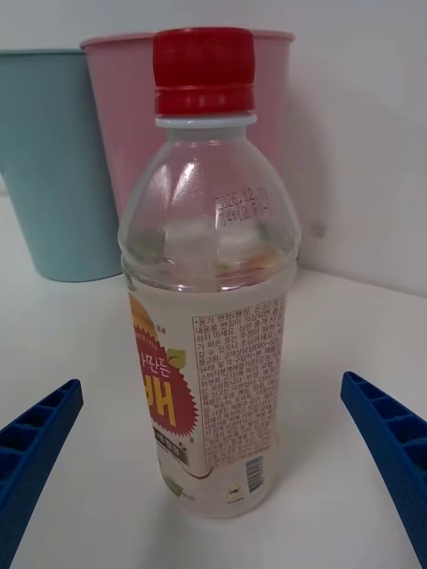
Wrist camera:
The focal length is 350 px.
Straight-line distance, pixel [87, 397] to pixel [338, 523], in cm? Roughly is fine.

My estimate is 18 cm.

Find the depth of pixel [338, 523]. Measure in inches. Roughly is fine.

Roughly 7 in.

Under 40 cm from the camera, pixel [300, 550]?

Yep.

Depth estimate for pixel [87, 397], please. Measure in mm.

The camera is 250 mm from pixel [87, 397].

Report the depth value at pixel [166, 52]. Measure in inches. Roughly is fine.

Estimated at 4 in.

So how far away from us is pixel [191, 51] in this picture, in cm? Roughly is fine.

I'd estimate 9 cm.

